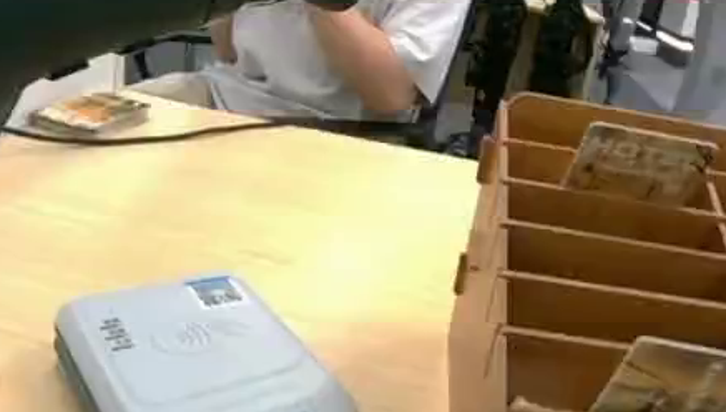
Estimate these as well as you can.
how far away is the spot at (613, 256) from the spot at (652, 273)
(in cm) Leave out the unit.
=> 1.8
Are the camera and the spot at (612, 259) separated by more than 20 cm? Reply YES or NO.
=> YES.
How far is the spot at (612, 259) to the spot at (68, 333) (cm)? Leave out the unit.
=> 22.8
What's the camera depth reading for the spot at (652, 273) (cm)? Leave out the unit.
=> 29.2
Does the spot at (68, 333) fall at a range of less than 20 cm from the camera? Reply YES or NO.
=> NO.
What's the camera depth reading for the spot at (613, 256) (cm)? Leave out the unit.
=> 29.2
